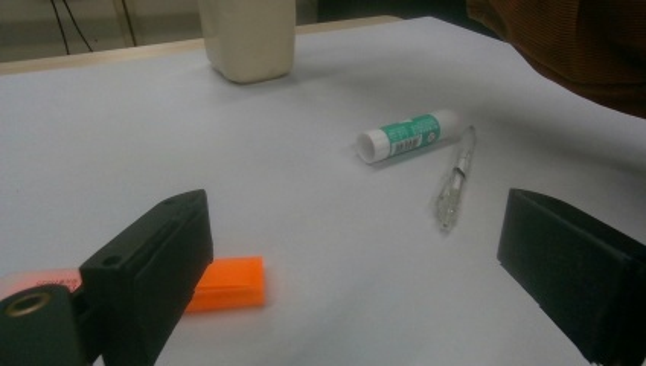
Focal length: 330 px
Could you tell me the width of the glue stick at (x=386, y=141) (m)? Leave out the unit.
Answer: 0.025
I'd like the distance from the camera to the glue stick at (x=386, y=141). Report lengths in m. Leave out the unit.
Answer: 0.257
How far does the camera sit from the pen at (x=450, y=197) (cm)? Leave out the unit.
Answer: 23.3
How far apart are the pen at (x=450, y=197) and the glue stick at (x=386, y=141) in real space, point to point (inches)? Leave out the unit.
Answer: 2.5
